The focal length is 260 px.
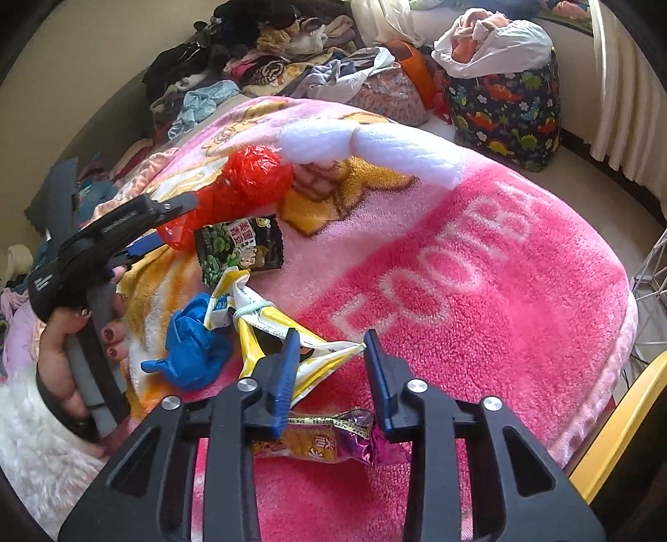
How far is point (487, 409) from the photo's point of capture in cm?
5.9

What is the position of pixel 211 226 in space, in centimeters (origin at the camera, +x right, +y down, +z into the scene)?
(-9.9, -3.9, 19.3)

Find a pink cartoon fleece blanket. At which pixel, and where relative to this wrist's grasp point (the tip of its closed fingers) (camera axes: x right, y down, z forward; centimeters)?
(480, 292), offset (8.4, -2.6, 0.0)

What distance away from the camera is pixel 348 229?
0.19 m

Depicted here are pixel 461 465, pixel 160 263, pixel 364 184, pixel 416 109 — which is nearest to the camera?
pixel 461 465

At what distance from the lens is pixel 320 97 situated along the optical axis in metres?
1.01

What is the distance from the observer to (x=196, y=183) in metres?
0.36

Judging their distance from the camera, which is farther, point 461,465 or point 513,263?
point 513,263

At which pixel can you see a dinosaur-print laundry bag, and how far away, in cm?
(509, 104), 57.6 cm

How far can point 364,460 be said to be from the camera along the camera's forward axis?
8.4 cm

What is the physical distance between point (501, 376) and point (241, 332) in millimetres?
139

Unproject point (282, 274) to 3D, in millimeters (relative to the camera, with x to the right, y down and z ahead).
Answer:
(-35, 1, 183)

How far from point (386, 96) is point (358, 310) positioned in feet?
3.98

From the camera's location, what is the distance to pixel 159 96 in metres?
1.02

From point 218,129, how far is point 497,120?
0.94 m

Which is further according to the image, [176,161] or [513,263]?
[176,161]

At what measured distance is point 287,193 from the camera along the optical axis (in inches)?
9.12

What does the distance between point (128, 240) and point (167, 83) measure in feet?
5.45

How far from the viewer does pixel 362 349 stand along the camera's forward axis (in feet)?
0.37
